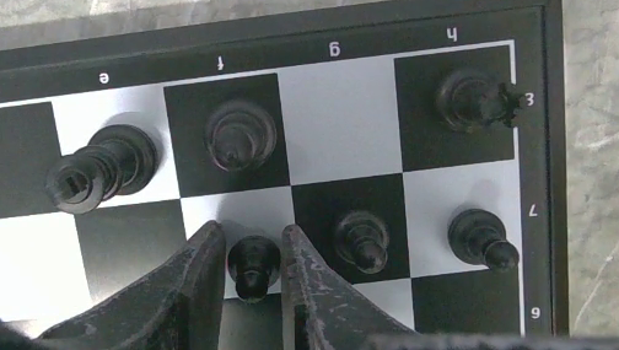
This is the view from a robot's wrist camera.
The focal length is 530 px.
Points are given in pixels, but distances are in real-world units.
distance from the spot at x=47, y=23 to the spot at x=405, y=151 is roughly 11 centimetres
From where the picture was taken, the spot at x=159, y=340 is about 7 centimetres away.
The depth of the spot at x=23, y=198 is 15 centimetres.
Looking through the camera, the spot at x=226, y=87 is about 14 centimetres away.
